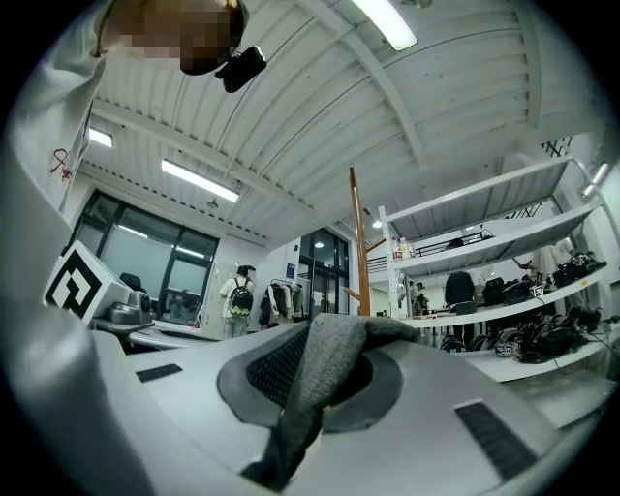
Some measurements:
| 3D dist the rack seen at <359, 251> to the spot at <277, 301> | 3.5 m |
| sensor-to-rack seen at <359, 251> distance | 0.5 m |
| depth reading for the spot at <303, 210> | 2.5 m |
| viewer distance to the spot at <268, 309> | 3.4 m |
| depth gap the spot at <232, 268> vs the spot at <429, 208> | 1.8 m |
